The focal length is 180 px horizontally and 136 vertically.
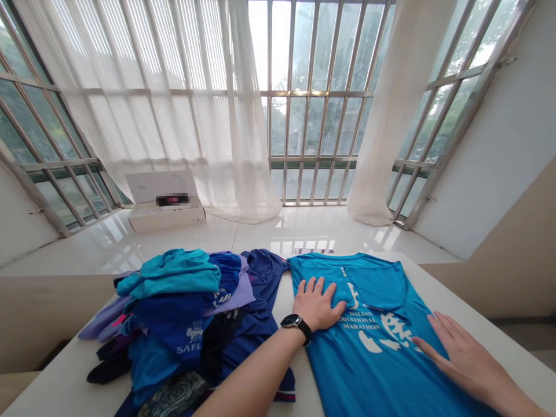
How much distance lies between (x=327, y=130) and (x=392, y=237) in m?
0.906

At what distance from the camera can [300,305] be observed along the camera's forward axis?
42.5 centimetres

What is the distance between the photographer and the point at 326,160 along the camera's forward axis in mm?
1132

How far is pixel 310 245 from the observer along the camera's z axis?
5.190 feet

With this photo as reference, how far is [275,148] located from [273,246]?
101.5 centimetres

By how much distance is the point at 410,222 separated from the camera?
3.160 ft

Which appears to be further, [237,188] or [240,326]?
[237,188]

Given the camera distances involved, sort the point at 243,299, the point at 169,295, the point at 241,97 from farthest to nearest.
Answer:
the point at 241,97
the point at 243,299
the point at 169,295

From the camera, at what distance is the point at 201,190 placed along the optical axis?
1166 millimetres

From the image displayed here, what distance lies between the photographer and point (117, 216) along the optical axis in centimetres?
128.4

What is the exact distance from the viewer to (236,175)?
1036 mm

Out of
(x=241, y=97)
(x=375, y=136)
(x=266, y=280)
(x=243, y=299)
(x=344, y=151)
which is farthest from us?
(x=344, y=151)

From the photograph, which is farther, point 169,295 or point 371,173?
point 371,173

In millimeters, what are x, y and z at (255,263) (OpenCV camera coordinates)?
(-75, 236, 579)

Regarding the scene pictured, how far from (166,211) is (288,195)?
780mm

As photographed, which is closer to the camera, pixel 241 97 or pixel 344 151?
pixel 241 97

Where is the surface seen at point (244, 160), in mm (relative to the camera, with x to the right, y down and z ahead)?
(-192, -359, 1009)

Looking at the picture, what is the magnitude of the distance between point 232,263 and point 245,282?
7.4 cm

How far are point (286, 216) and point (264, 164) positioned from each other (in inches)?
21.54

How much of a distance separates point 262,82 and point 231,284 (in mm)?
1127

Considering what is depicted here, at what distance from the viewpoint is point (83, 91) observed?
0.761 m

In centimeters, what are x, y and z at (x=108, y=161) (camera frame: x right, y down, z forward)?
(-96.4, -35.5, 96.9)

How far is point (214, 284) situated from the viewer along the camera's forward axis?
0.370 meters
